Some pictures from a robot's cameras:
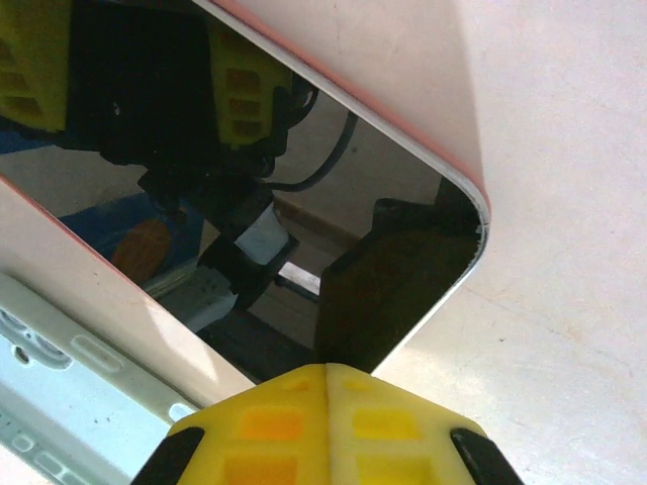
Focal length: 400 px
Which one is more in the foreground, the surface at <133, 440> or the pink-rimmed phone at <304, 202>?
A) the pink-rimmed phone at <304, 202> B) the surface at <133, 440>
A
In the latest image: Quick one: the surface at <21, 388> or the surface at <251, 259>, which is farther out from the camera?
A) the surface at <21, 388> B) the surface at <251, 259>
A
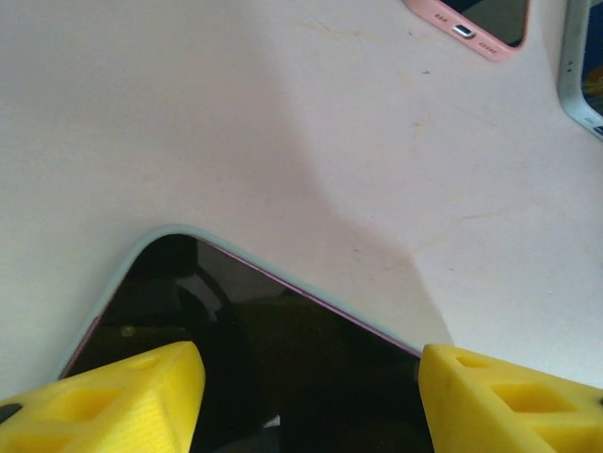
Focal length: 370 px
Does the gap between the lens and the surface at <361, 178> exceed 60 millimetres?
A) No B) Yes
B
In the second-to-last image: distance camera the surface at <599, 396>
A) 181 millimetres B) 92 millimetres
B
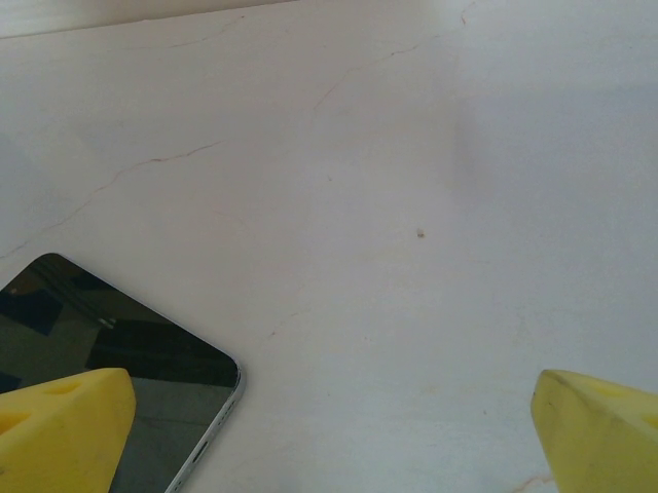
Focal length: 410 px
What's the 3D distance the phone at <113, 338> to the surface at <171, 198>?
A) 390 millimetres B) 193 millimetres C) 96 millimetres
C
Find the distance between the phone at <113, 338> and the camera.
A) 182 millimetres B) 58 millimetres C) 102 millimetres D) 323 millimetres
A
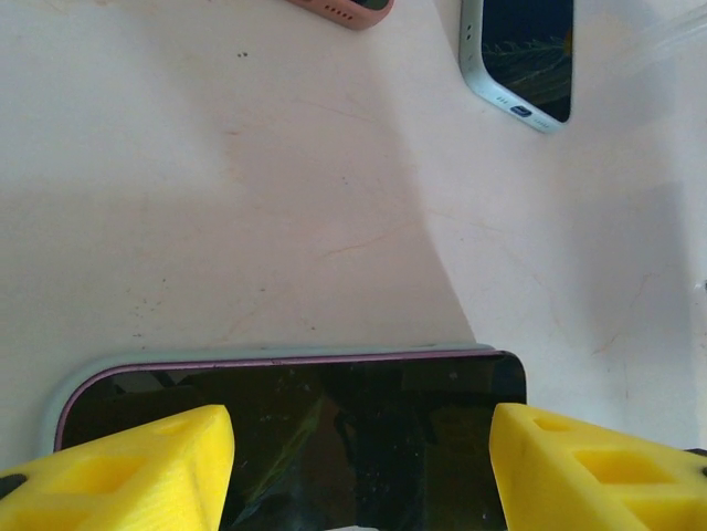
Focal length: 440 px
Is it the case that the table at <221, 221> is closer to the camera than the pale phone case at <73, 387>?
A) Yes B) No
B
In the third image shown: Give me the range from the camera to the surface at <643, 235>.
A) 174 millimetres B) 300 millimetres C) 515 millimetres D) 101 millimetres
A
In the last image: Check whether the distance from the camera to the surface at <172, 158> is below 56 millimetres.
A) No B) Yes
A
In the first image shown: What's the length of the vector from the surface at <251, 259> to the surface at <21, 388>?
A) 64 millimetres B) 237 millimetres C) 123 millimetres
C
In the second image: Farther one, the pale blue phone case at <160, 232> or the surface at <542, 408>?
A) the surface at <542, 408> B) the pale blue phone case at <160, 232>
B
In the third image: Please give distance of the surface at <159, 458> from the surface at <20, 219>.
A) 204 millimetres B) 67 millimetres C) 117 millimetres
A
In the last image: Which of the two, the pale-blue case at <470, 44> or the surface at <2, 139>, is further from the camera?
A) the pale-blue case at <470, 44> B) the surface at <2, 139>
A
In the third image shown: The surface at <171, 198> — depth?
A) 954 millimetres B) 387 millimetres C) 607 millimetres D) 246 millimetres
D
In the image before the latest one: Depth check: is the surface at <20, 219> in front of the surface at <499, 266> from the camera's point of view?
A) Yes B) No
B
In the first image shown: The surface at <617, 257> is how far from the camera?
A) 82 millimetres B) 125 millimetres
A
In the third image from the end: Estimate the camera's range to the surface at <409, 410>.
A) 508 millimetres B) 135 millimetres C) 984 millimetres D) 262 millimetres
B
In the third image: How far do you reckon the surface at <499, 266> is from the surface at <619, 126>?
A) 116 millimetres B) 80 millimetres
A
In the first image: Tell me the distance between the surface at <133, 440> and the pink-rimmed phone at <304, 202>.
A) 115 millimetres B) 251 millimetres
A
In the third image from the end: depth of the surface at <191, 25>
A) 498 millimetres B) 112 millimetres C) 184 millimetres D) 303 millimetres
B
